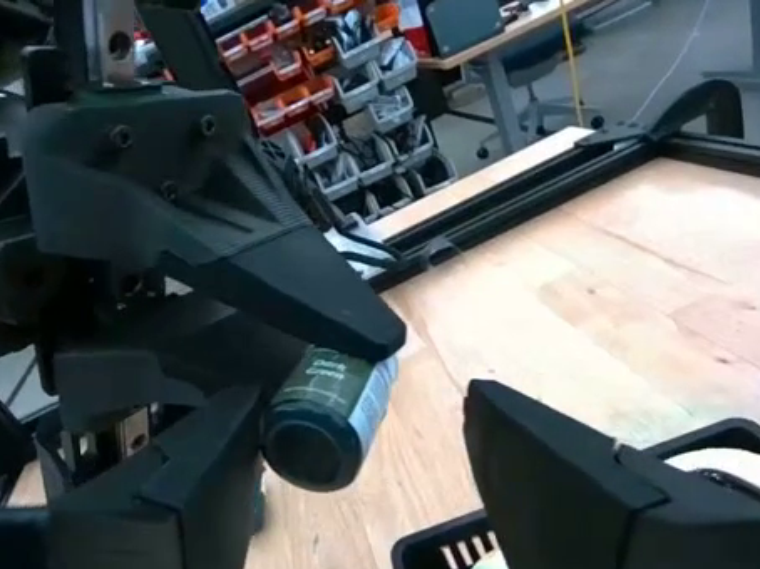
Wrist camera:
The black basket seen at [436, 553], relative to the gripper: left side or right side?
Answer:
Right
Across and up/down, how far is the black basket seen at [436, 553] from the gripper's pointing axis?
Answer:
1.6 inches right and 4.6 inches down
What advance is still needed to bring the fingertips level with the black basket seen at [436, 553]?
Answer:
Around 3.0 inches
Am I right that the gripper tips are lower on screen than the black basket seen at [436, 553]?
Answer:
No
